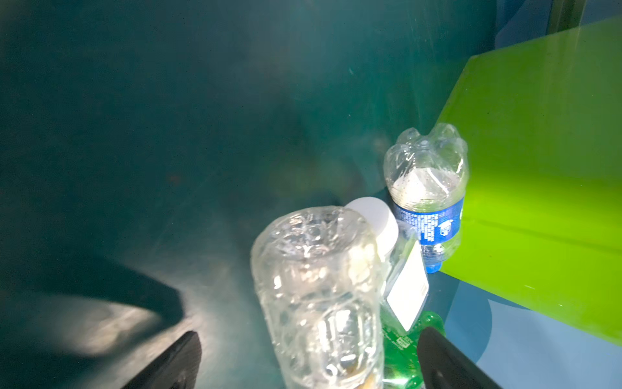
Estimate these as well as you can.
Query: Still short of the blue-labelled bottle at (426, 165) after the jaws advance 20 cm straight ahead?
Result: no
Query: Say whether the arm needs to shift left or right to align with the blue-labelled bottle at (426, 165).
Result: right
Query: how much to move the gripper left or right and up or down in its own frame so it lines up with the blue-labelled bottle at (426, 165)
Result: right 8.8 cm, then up 4.5 cm
